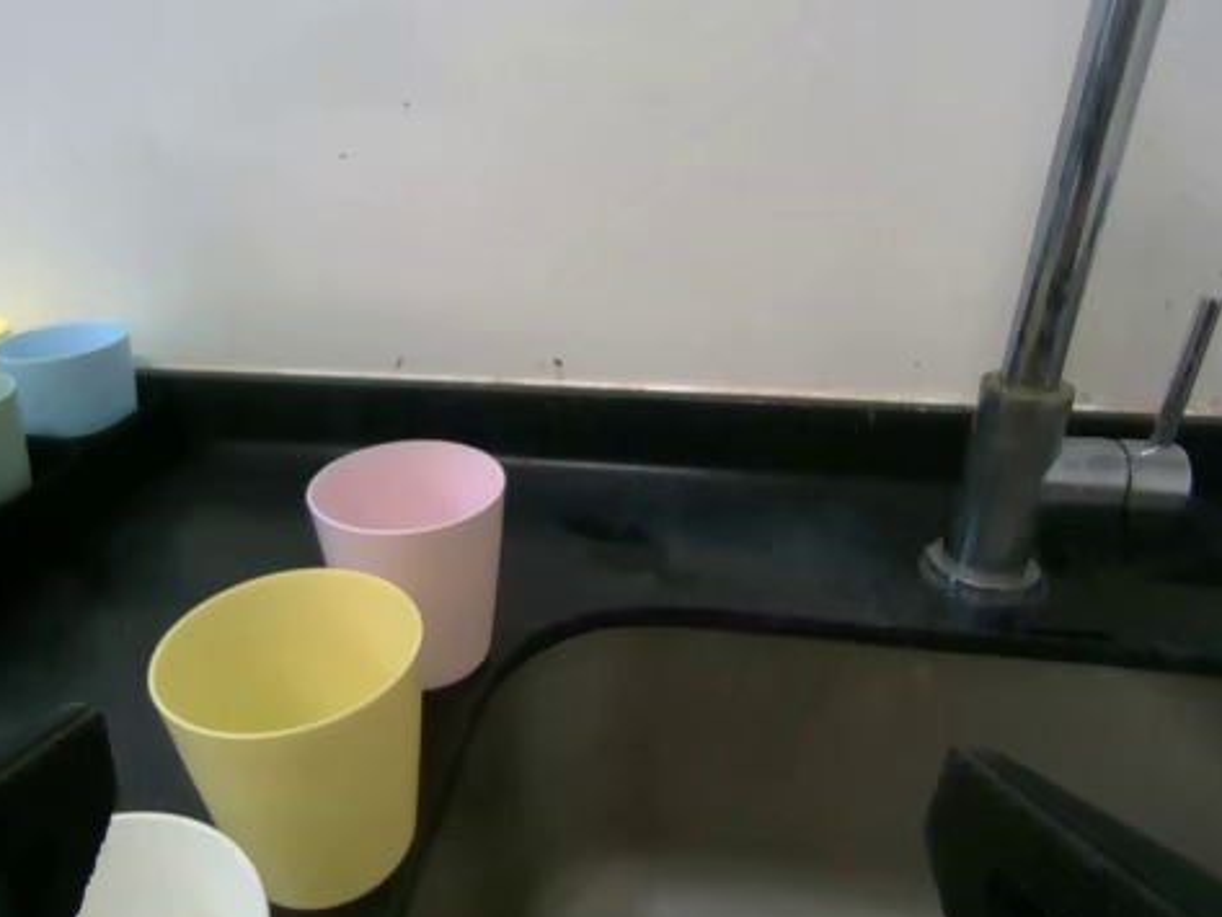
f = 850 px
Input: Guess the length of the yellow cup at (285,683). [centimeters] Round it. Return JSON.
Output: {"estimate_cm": 10}
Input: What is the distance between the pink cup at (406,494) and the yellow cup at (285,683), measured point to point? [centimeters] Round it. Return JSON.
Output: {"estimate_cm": 11}
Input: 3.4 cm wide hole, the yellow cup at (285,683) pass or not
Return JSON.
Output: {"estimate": false}
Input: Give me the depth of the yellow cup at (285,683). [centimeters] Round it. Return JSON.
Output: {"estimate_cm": 28}
